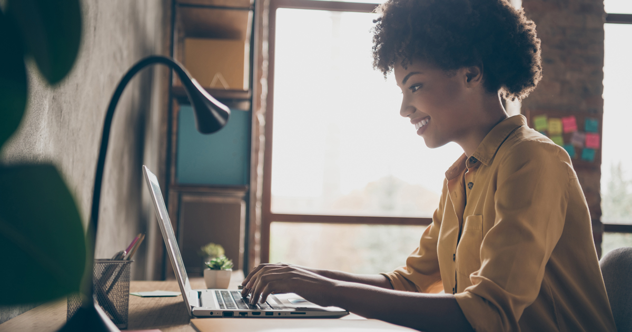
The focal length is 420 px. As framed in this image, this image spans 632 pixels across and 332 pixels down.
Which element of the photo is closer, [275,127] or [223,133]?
[223,133]

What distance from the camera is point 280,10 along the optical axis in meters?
2.84

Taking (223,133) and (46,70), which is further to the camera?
(223,133)

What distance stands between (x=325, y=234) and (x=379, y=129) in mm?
802

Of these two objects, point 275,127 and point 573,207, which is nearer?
point 573,207

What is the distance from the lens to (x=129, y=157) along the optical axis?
5.38ft

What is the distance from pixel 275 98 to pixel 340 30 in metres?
0.67

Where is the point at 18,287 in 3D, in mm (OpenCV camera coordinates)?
(-573, 234, 810)

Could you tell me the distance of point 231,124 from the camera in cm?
203

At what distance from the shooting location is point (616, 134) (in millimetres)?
2949

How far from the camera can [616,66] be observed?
2.97 m

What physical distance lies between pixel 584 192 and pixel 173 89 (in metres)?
2.64

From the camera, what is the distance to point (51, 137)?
0.97 metres

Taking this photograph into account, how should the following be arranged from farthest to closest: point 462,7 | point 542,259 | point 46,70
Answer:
point 462,7
point 46,70
point 542,259

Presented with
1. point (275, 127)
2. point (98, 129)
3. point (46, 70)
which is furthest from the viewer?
point (275, 127)

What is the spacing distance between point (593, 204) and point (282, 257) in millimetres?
2099

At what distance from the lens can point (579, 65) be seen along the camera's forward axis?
284cm

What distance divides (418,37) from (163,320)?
3.03 feet

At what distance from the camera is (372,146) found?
2869 mm

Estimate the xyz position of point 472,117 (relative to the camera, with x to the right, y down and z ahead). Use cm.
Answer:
(40, -12, 108)

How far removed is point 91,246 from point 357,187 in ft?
7.68

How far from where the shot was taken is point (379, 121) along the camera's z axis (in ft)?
9.45

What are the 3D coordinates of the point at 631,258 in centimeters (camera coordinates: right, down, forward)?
(73, 21, 97)
